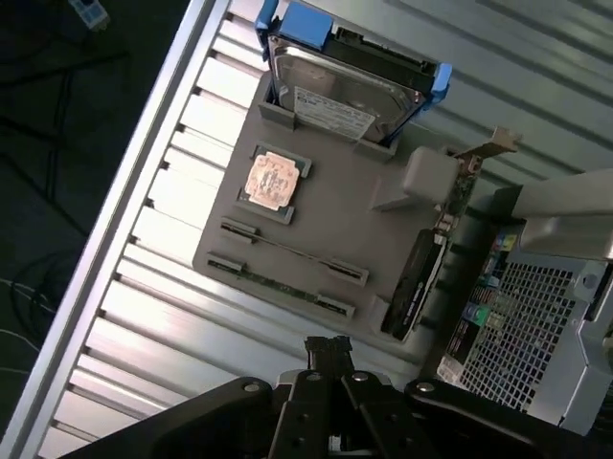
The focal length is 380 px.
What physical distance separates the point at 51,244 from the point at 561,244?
1361 millimetres

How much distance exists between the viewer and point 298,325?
1.220ft

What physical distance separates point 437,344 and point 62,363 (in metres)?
0.37

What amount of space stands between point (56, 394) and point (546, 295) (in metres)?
0.45

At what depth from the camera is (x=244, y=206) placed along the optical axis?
35.2 centimetres

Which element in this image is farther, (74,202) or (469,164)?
(74,202)

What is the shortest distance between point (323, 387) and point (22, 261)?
1431 mm

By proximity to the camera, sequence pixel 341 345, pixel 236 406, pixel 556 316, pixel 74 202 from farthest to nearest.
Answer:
pixel 74 202
pixel 556 316
pixel 341 345
pixel 236 406

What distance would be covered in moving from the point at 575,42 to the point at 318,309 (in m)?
0.37

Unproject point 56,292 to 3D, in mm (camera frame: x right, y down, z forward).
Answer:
(-802, 188, 1205)

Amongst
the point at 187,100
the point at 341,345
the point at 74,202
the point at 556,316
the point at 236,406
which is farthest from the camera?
the point at 74,202

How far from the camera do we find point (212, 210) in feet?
1.19

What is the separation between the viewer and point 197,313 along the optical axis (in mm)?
371

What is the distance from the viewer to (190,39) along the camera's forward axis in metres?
0.36

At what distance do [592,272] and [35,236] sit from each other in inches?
55.82

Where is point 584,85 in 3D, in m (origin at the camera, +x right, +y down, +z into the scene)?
(0.284, -0.152, 0.379)

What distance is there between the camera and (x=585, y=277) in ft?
0.74

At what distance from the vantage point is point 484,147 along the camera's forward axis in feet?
0.87

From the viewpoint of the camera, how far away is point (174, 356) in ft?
1.22

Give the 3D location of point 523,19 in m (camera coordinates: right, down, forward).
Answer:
(0.220, -0.217, 0.377)

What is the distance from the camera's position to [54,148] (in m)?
1.19

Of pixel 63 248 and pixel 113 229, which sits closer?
pixel 113 229

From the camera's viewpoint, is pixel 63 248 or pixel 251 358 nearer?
pixel 251 358
